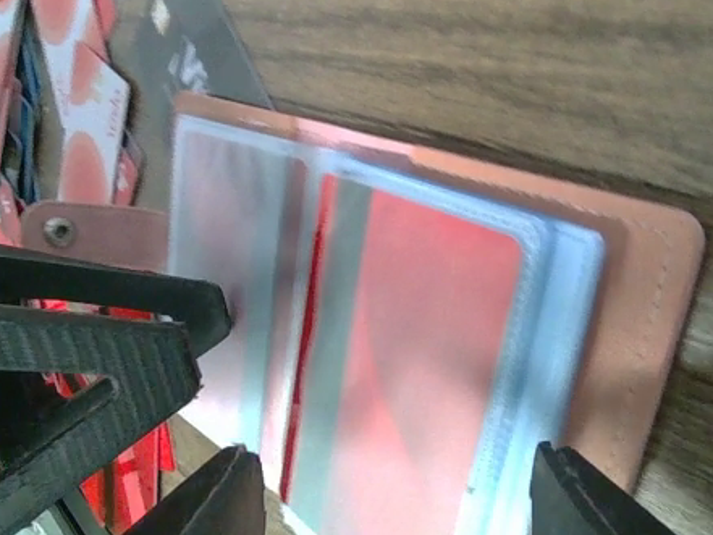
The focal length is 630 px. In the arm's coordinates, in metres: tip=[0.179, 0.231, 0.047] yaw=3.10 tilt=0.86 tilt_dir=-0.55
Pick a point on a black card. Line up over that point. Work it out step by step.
Black card: pixel (189, 47)
Going straight down, the gripper lands at: (496, 444)
Gap right in the image ≈ -0.122 m
Gap up in the image ≈ 0.094 m
Image right, in the arm's axes = (cos(yaw), sin(yaw)) = (cos(3.10), sin(3.10)) = (-0.999, 0.042)
Image up, in the arm's axes = (-sin(yaw), cos(yaw)) = (-0.042, -0.999)
Move = gap right × image right + gap up × image up = -0.122 × (-0.999, 0.042) + 0.094 × (-0.042, -0.999) = (0.118, -0.099) m
Target = tip + move = (0.179, 0.231) + (0.118, -0.099) = (0.297, 0.132) m
Length of the move = √(0.118² + (-0.099)²) = 0.154 m
Lined up before the move (within 0.02 m)? 0.154 ≥ 0.02, so no
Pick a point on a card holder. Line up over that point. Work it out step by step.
Card holder: pixel (456, 296)
Going straight down, the gripper lands at: (496, 444)
Gap right in the image ≈ -0.008 m
Gap up in the image ≈ 0.026 m
Image right, in the arm's axes = (cos(yaw), sin(yaw)) = (cos(3.10), sin(3.10)) = (-0.999, 0.042)
Image up, in the arm's axes = (-sin(yaw), cos(yaw)) = (-0.042, -0.999)
Move = gap right × image right + gap up × image up = -0.008 × (-0.999, 0.042) + 0.026 × (-0.042, -0.999) = (0.007, -0.026) m
Target = tip + move = (0.179, 0.231) + (0.007, -0.026) = (0.186, 0.205) m
Length of the move = √(0.007² + (-0.026)²) = 0.027 m
Lined up before the move (within 0.02 m)? 0.027 ≥ 0.02, so no
